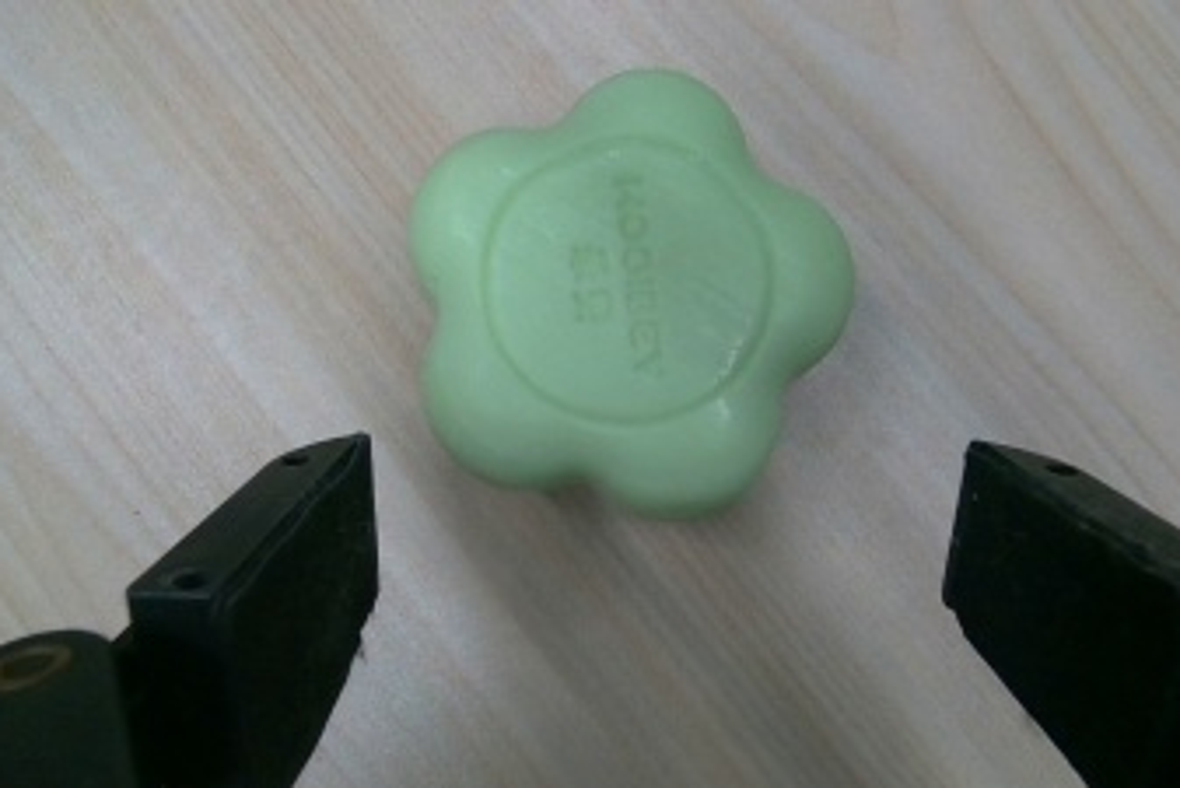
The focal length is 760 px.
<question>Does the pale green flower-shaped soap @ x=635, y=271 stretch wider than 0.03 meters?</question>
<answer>yes</answer>
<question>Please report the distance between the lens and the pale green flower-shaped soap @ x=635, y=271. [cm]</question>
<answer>10.2</answer>
